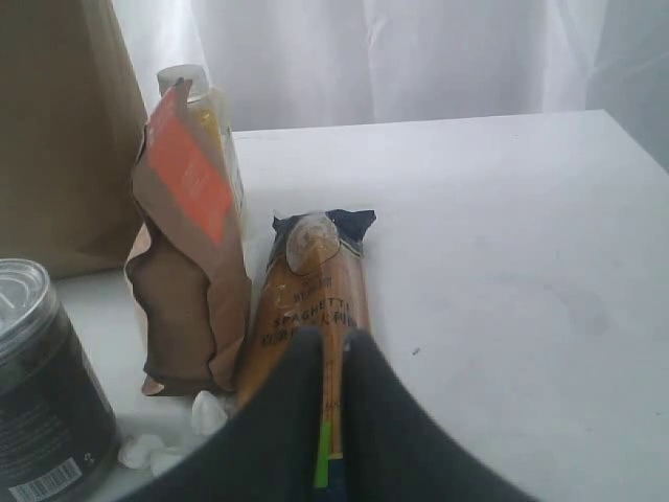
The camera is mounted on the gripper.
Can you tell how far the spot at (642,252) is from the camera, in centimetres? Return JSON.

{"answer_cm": 41.4}

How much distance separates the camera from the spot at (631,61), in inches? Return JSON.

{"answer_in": 26.0}

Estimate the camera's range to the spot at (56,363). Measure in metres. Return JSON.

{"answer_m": 0.247}

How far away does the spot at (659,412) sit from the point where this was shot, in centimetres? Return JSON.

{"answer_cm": 29.2}

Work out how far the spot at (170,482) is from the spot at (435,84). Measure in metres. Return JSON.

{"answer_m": 0.720}

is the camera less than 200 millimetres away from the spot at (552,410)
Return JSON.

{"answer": false}

